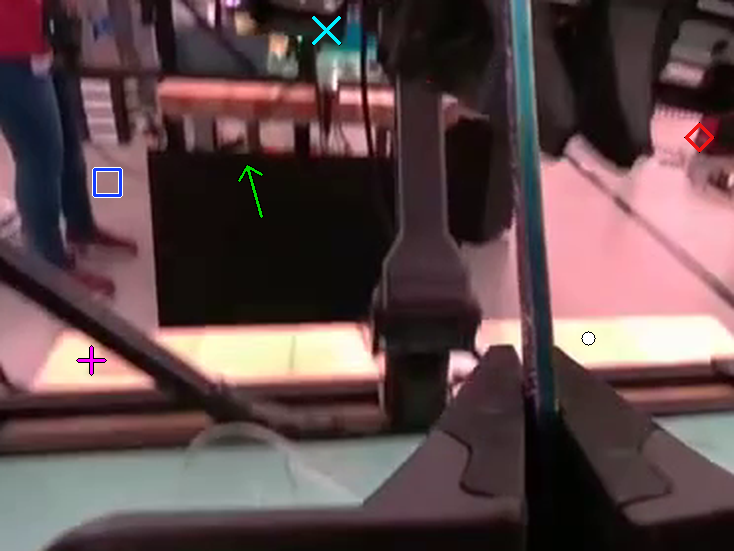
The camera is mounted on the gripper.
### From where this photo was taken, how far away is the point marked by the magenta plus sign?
0.65m or so.

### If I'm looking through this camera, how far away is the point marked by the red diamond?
Depth: 3.97m.

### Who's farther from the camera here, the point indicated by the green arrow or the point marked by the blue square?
That's the point marked by the blue square.

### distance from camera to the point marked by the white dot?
Roughly 0.69m from the viewpoint.

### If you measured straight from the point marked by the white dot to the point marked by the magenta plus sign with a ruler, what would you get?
I get 0.51m.

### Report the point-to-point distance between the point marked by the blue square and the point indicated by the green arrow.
The distance is about 1.82m.

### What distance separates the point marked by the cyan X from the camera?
Roughly 0.22m.

